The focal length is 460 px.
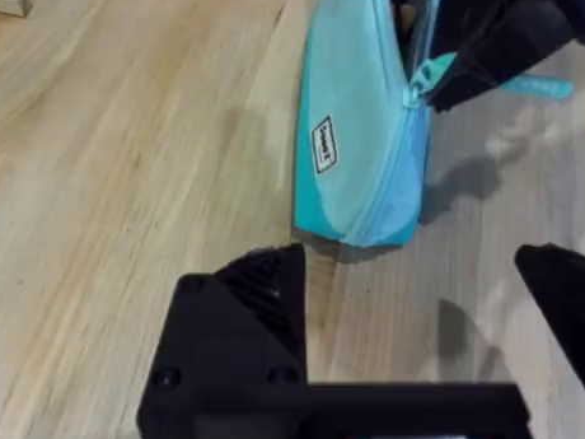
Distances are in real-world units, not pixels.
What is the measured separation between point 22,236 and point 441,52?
0.854 ft

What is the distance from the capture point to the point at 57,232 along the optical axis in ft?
0.96

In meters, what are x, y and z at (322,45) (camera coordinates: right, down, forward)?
(0.019, -0.107, 0.285)

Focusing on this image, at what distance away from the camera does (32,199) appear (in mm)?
300

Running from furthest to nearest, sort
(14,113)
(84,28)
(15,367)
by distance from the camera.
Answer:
(84,28) → (14,113) → (15,367)

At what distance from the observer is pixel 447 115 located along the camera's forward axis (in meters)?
0.35

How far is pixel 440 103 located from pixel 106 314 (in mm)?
214

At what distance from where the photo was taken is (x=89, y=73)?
348mm

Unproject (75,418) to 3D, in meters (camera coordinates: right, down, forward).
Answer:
(-0.113, 0.104, 0.246)

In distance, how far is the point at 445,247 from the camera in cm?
30.4

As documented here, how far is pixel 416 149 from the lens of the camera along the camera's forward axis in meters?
0.24

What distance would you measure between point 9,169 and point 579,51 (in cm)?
45.9

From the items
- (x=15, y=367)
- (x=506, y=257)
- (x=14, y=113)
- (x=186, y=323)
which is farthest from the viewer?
(x=14, y=113)

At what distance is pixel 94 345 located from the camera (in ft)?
0.86

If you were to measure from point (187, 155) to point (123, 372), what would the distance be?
144 millimetres

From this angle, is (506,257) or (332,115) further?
(506,257)

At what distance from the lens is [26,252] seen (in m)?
0.28

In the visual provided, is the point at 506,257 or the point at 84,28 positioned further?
the point at 84,28

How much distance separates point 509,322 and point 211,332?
9.09 inches

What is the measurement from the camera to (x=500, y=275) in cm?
29.8

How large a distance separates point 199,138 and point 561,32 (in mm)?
233

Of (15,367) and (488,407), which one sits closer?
(488,407)

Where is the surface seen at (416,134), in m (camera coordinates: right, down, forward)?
(0.063, -0.043, 0.234)
